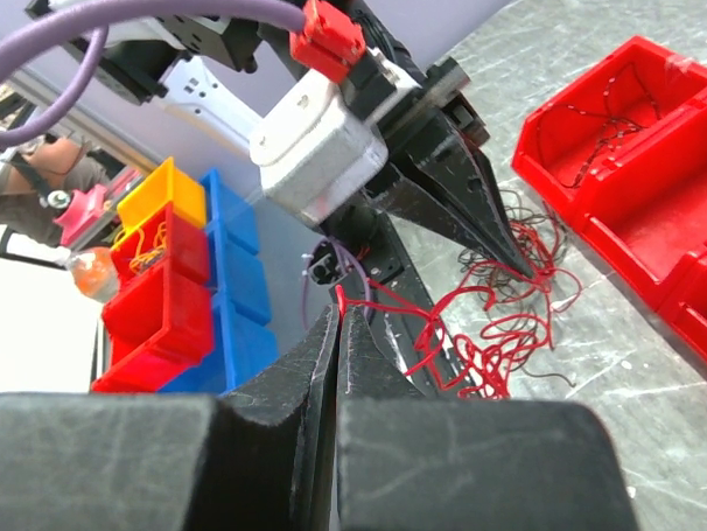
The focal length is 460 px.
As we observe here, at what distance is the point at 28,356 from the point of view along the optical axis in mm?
1842

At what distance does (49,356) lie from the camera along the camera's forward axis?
1910 millimetres

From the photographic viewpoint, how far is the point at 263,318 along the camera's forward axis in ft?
2.205

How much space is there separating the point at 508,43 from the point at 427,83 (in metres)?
0.607

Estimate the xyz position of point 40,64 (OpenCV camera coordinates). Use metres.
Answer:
(-0.463, -0.297, 0.673)

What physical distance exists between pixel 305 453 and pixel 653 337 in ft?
1.499

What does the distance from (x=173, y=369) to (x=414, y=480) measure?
1.897ft

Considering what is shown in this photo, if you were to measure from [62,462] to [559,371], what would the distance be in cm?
47.9

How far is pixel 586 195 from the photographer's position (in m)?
0.444

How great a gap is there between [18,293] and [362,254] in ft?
6.244

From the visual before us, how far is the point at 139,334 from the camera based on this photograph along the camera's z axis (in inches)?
25.17

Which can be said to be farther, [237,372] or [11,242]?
[11,242]

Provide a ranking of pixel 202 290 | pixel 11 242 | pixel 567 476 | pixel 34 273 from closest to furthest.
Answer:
pixel 567 476 → pixel 202 290 → pixel 11 242 → pixel 34 273

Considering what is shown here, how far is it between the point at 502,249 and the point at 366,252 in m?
0.417

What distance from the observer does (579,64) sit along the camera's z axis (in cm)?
60.4

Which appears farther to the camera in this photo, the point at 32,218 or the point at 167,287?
the point at 32,218

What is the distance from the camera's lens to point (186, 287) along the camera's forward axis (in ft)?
1.924

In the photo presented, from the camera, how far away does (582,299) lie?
46.5cm

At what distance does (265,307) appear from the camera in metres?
0.696

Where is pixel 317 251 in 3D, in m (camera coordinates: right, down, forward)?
(-0.056, -0.022, 0.725)

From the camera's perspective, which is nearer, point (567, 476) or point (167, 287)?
point (567, 476)

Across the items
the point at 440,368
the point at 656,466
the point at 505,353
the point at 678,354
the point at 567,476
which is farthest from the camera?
the point at 440,368

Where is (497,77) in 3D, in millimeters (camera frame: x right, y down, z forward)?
(218, -284, 682)
